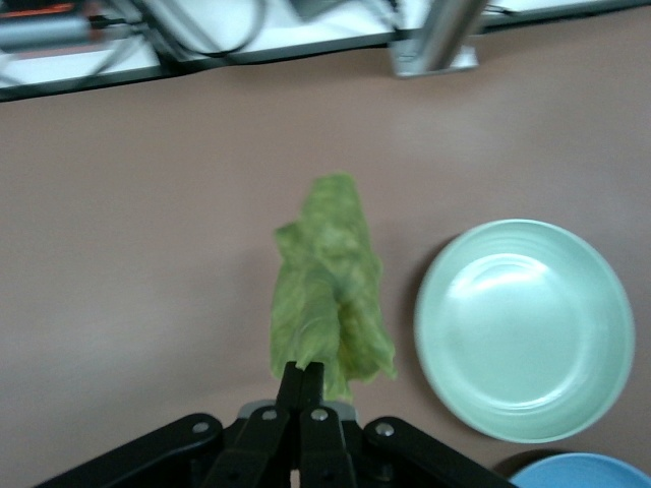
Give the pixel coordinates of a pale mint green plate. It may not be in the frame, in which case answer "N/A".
523,328
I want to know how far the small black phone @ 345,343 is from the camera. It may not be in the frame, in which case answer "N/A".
N/A
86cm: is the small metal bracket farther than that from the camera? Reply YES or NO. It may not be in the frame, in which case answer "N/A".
NO
